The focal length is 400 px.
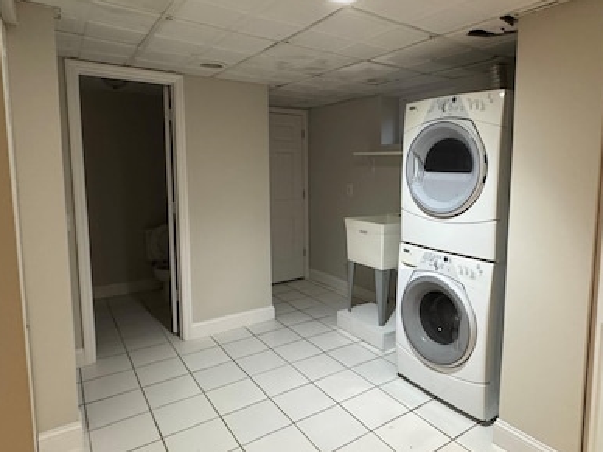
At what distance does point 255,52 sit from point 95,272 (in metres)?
3.36

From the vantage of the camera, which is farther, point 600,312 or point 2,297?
point 600,312

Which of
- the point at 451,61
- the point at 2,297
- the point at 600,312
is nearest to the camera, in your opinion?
the point at 2,297

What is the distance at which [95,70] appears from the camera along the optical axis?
2.94 meters

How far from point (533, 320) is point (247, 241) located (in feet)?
8.10

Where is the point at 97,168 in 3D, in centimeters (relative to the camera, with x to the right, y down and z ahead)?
(-217, -65, 462)

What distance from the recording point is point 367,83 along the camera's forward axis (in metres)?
3.30

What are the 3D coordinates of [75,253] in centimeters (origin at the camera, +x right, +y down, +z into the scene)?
(-156, 18, 305)

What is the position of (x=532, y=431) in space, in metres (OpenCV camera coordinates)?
(1.13, 0.99, 1.85)

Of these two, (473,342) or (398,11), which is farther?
(473,342)

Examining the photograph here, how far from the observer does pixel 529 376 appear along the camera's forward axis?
6.06 ft

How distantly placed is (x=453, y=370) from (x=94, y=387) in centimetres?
230

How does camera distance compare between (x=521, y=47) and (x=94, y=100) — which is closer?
(x=521, y=47)

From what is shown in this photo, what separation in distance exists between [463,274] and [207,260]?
2.16m

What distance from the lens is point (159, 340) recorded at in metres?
3.52

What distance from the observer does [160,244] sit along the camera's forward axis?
4.57 metres

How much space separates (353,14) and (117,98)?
3583mm

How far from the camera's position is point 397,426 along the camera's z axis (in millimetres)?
2244

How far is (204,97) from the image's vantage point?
327 cm

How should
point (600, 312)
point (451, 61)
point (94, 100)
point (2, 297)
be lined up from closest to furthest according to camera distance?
1. point (2, 297)
2. point (600, 312)
3. point (451, 61)
4. point (94, 100)

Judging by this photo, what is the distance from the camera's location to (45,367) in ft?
7.13

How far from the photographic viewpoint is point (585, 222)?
154cm

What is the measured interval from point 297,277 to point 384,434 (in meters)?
3.03
